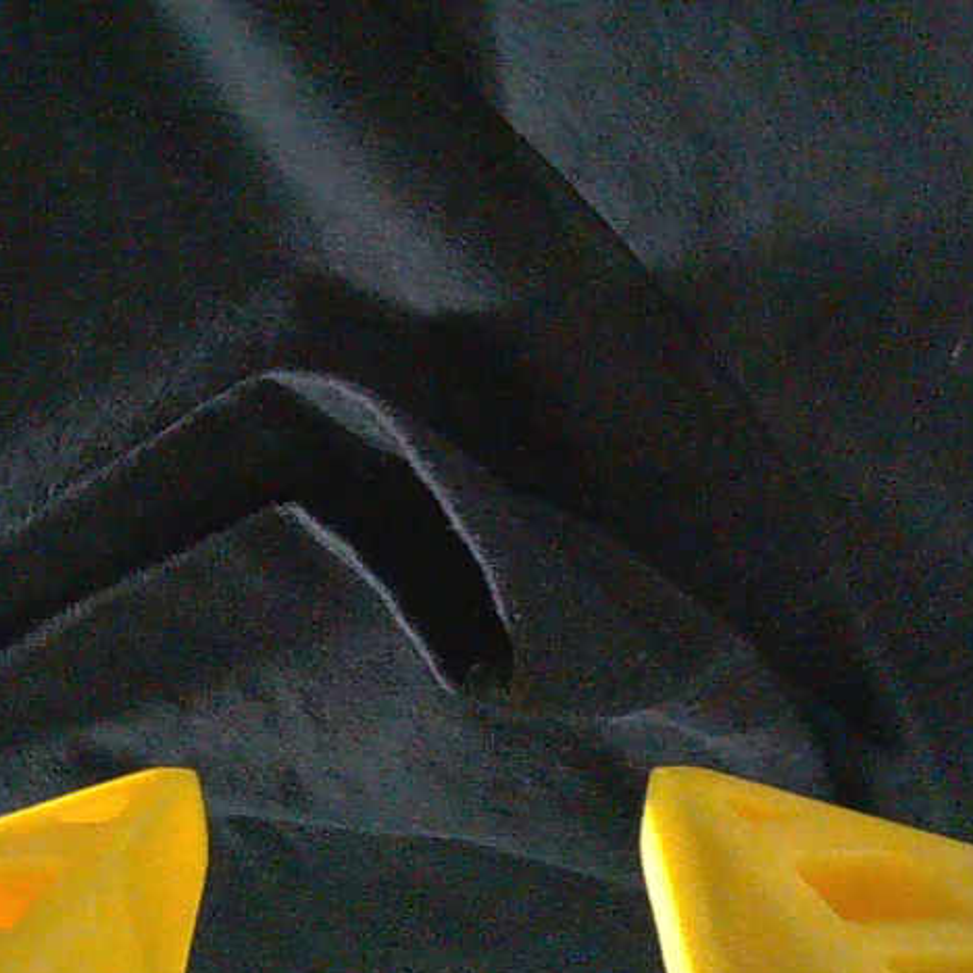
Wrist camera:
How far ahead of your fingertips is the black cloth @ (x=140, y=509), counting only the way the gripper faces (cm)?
4.6cm
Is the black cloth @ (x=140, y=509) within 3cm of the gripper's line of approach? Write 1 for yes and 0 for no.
0
